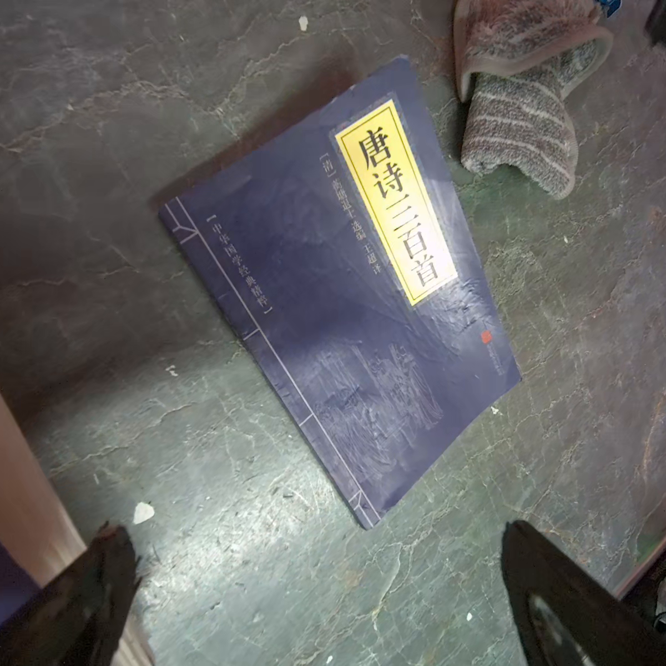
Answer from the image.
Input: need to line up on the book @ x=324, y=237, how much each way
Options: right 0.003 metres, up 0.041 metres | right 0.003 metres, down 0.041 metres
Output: right 0.003 metres, up 0.041 metres
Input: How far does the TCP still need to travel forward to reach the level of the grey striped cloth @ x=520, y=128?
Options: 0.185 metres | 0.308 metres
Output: 0.185 metres
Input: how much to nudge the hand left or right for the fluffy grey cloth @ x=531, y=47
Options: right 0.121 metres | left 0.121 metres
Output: right 0.121 metres
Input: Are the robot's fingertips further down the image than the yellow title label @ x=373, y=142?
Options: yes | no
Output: yes
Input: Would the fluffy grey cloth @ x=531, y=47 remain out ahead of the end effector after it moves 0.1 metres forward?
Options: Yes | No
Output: Yes
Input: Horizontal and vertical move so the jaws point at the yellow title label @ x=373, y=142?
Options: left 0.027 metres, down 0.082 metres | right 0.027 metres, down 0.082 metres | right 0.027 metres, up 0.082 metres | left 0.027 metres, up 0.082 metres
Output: right 0.027 metres, up 0.082 metres
